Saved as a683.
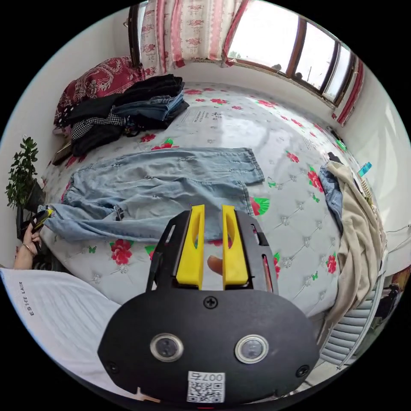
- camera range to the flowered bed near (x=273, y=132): 54.1 centimetres
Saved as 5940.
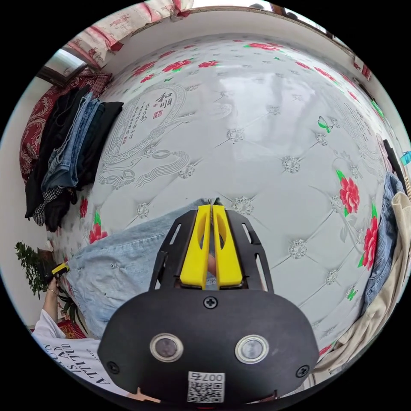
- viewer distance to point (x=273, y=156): 16.7 centimetres
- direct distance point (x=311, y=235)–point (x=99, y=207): 47.2 centimetres
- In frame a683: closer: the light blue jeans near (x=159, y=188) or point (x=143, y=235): Point (x=143, y=235)
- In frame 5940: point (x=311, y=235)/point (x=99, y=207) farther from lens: Point (x=99, y=207)
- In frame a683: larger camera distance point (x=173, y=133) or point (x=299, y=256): Point (x=173, y=133)
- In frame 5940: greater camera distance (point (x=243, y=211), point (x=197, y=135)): Point (x=197, y=135)
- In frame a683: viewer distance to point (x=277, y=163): 43.3 centimetres
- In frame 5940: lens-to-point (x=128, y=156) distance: 23.9 centimetres
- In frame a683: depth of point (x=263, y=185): 37.9 centimetres
